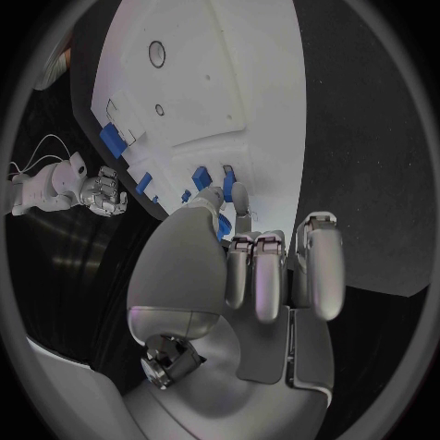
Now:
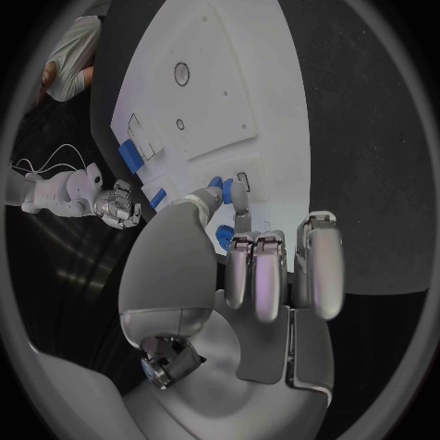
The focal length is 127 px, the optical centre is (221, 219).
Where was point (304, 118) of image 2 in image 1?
[302, 115]
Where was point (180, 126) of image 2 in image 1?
[160, 111]
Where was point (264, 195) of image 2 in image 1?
[251, 189]
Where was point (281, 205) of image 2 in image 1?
[269, 199]
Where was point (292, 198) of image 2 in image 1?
[281, 194]
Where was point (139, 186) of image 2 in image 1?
[125, 168]
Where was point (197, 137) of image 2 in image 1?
[178, 124]
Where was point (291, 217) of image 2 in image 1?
[279, 211]
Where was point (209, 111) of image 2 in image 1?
[190, 97]
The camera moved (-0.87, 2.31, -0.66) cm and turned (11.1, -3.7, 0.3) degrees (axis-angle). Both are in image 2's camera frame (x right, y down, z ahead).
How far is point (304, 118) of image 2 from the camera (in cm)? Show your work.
Same point in image 1: (302, 115)
Lens distortion: too large to triangulate
Depth ≈ 8.3 cm
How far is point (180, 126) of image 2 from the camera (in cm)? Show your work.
Same point in image 1: (160, 111)
Lens distortion: too large to triangulate
Depth ≈ 14.0 cm
